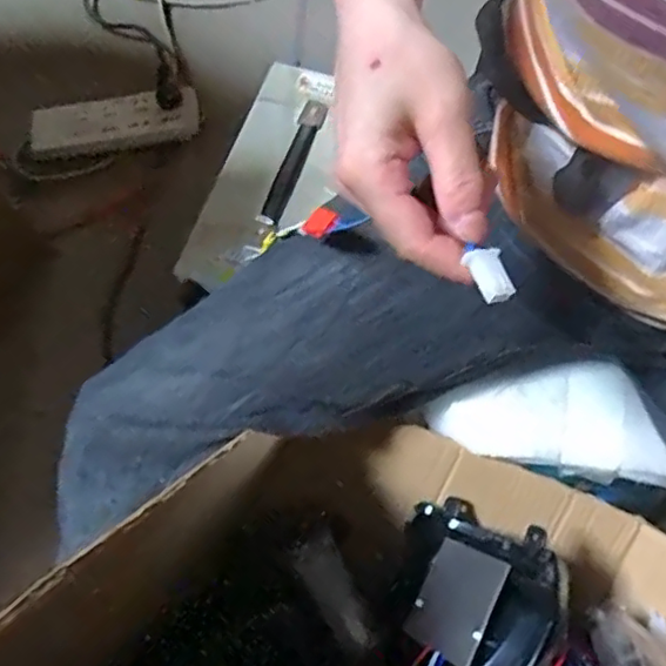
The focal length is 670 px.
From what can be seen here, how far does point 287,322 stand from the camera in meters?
0.436

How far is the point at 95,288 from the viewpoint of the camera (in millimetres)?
925

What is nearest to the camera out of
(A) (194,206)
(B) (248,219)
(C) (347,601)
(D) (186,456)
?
(D) (186,456)

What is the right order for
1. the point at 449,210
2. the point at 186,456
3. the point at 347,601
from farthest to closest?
the point at 347,601, the point at 186,456, the point at 449,210

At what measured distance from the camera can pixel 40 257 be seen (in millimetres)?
871

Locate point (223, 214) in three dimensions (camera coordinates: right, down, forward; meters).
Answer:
(-0.118, -0.129, 0.727)

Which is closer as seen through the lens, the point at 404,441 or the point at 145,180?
the point at 404,441

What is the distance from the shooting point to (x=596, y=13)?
0.853ft

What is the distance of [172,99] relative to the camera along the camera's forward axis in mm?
941

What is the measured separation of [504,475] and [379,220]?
34.7cm

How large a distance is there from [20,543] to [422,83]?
92.4 cm

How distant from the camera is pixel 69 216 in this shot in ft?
2.898

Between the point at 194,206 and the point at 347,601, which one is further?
the point at 194,206

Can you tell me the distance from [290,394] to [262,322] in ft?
0.162

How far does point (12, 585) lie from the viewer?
908mm

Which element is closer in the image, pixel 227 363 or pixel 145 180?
pixel 227 363

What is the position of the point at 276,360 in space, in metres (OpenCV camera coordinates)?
(-0.036, 0.017, 0.432)

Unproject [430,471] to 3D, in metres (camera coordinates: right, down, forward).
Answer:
(0.076, 0.106, 0.529)

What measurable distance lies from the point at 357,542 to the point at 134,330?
0.579 meters

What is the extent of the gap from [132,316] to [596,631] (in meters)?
0.726

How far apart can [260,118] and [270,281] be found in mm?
401

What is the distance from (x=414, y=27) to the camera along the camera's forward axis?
0.235 m

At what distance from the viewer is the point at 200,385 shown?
16.76 inches
